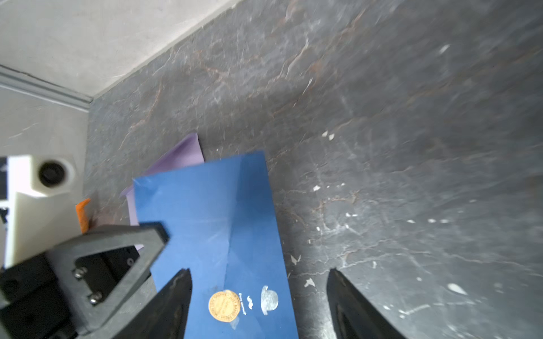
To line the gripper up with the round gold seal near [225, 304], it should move 30 millimetres left and 69 millimetres down.
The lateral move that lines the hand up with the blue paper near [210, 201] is 39 millimetres left.
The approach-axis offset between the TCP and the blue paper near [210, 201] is 55 millimetres.
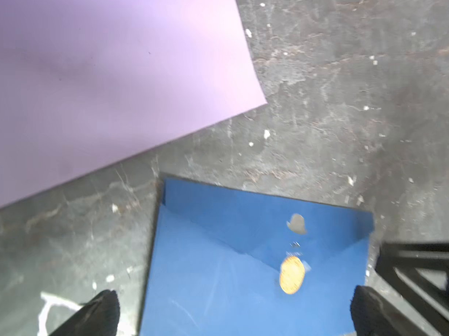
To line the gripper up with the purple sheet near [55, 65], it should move 85 millimetres left and 76 millimetres up.
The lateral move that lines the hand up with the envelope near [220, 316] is 10 millimetres left.
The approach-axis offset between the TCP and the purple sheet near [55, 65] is 61 millimetres.
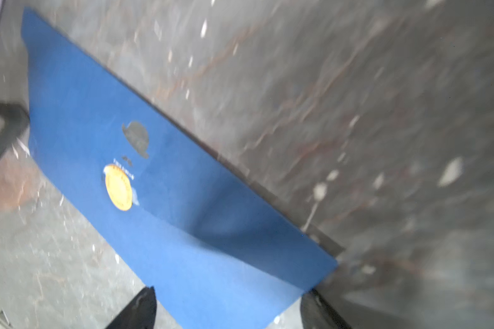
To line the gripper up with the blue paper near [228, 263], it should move 2 millimetres left and 1 millimetre up.
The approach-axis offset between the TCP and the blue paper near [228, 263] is 17 millimetres.
